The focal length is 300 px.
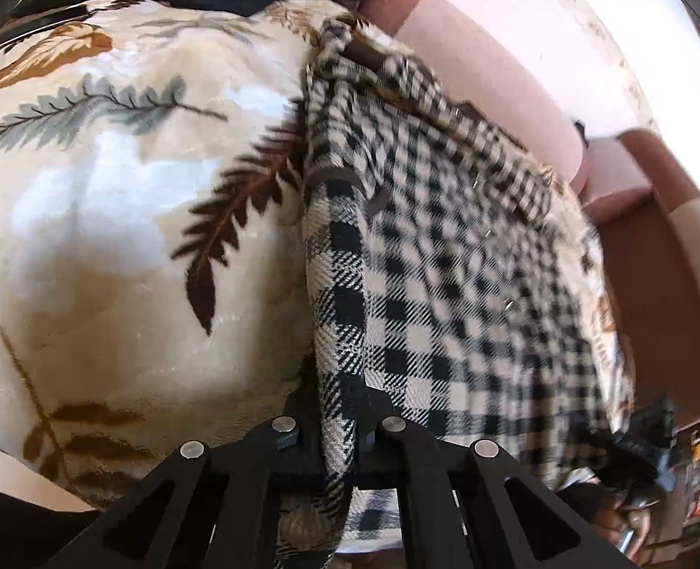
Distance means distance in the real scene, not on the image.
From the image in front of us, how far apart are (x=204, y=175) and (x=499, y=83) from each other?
2.334 ft

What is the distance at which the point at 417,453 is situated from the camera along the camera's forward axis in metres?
0.064

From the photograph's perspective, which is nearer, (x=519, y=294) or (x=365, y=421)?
(x=365, y=421)

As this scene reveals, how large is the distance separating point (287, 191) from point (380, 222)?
0.211 ft

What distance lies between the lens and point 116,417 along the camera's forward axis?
0.243ft

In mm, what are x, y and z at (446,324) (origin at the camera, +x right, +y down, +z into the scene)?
(62, 26, 181)

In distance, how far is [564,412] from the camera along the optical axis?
0.230m

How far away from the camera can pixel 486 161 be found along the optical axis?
0.324m

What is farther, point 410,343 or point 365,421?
point 410,343

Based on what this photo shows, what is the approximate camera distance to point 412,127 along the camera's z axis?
27.5cm

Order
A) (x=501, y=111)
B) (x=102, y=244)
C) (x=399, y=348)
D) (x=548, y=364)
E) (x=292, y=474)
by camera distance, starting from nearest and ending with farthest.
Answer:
(x=292, y=474)
(x=102, y=244)
(x=399, y=348)
(x=548, y=364)
(x=501, y=111)

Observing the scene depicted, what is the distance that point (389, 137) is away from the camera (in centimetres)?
24.7

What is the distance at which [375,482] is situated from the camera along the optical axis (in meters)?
0.066

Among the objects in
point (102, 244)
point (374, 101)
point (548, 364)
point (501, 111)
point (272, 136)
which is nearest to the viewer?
point (102, 244)

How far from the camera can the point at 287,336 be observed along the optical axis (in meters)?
0.124

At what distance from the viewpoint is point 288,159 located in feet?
0.566

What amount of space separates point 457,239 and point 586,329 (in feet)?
1.217

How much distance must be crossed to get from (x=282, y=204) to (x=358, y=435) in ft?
0.399

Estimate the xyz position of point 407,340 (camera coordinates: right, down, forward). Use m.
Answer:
(0.032, 0.031, 0.159)

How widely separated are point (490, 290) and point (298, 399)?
0.194 m

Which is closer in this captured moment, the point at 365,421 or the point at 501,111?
the point at 365,421

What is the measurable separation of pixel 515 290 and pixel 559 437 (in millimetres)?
154

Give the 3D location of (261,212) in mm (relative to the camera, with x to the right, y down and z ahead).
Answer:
(-45, -37, 144)
